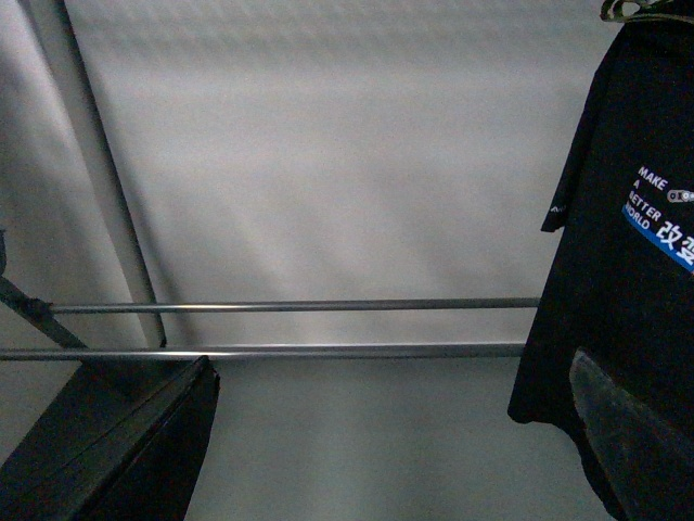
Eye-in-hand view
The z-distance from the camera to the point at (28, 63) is 106.9 centimeters.
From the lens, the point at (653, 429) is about 7.4 centimeters away.
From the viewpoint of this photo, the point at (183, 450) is 8.3 centimeters away.
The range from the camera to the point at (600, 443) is 8.9 centimeters.
